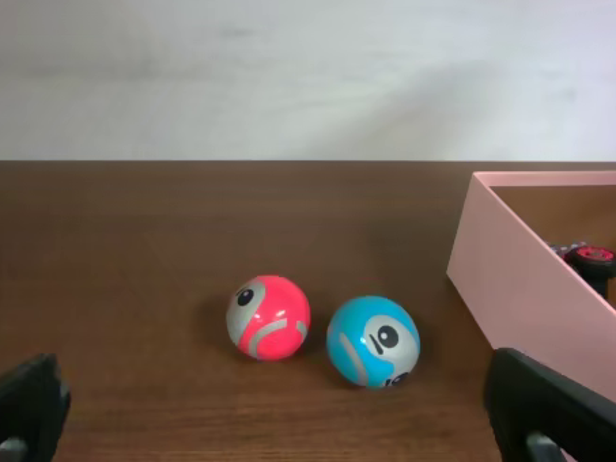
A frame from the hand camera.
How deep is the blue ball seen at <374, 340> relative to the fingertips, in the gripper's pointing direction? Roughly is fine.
About 5 in
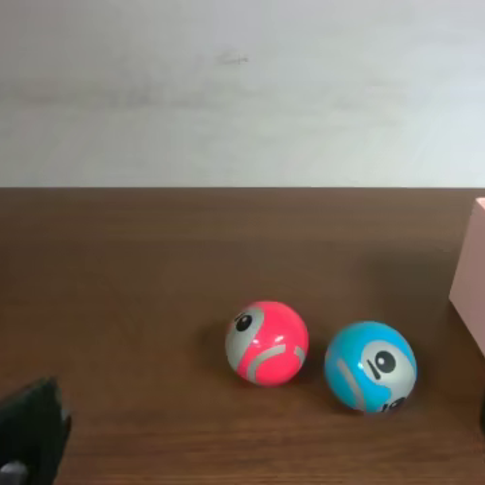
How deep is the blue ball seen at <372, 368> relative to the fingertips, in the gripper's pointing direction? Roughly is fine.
About 5 in
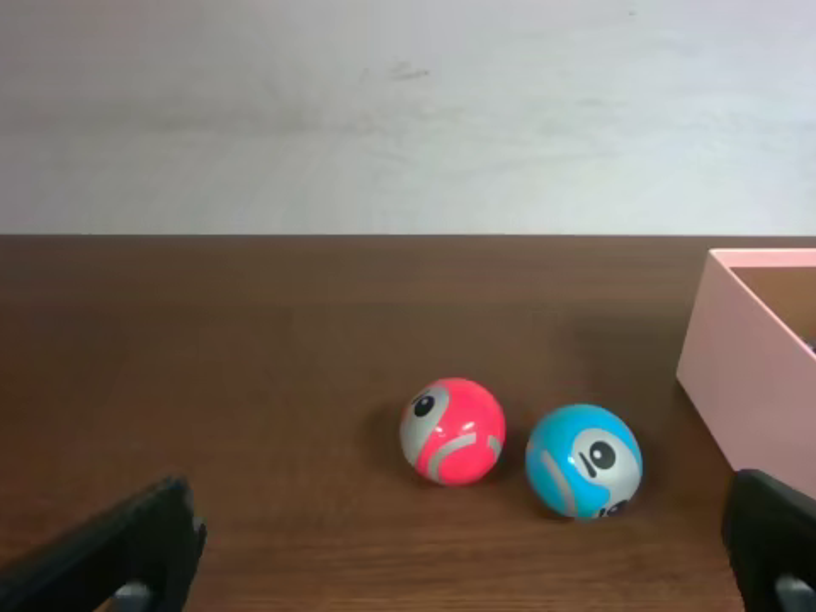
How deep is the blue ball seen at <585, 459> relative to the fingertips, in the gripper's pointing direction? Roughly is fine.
About 5 in
